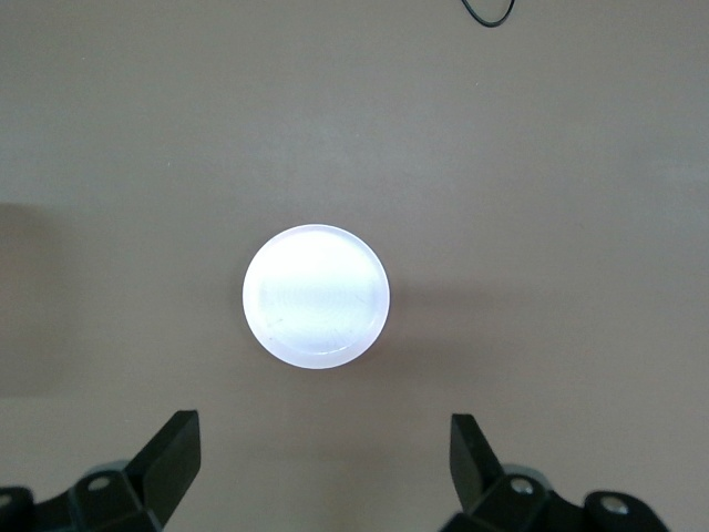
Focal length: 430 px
1. Check if the point at [258, 469] is closer to camera than the point at [30, 498].
Nope.
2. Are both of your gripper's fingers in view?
Yes, both are visible.
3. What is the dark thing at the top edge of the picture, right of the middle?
It is a thin, dark loop that looks like part of a cable or cord.
4. The point at [316, 297] is how far from the camera (centimeters)? Digits only.
55.5
5. What is the depth value of the point at [563, 491] (centimeters)? Digits only.
58.6
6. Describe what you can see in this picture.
A bright white round object sits on a plain grey-brown surface, with two black gripper fingers at the bottom and a thin dark loop at the top edge.
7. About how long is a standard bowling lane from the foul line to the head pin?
About 18 metres (60 feet).
